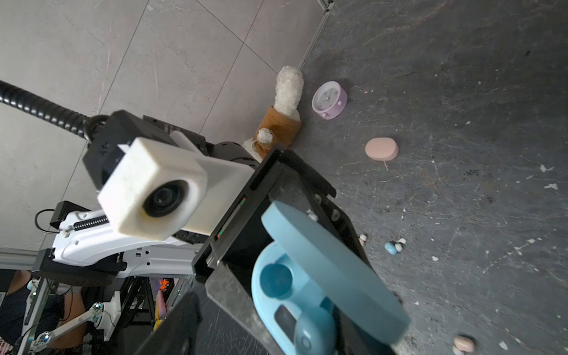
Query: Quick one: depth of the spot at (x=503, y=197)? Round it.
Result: The camera is 37 centimetres from the spot at (x=503, y=197).
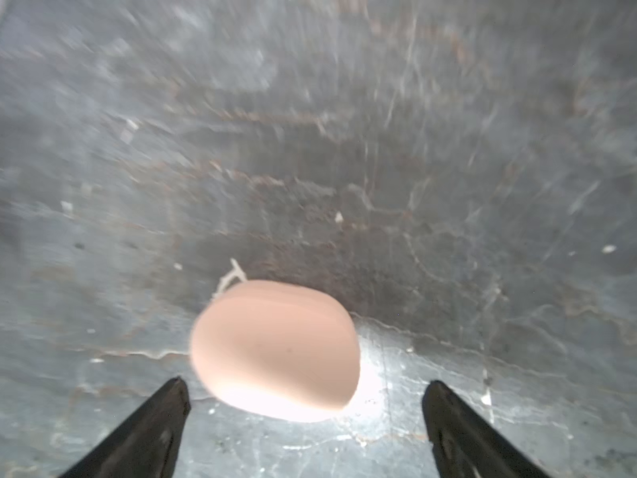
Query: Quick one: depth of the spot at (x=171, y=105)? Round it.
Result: The camera is 10 centimetres from the spot at (x=171, y=105).
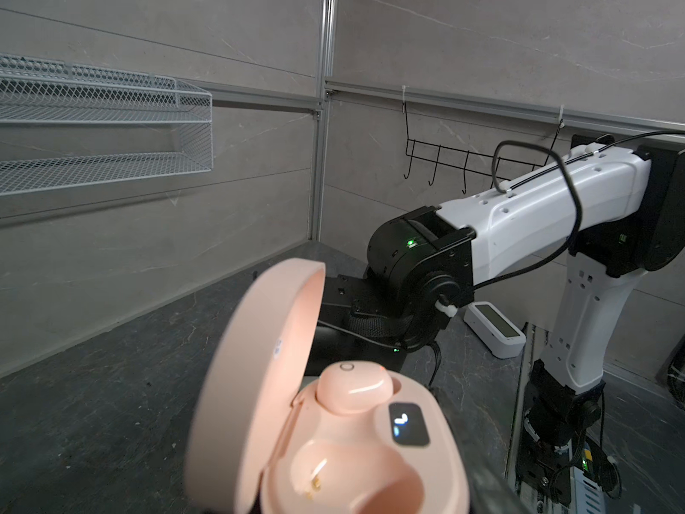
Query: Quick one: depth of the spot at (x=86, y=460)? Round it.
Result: The camera is 42 centimetres from the spot at (x=86, y=460).
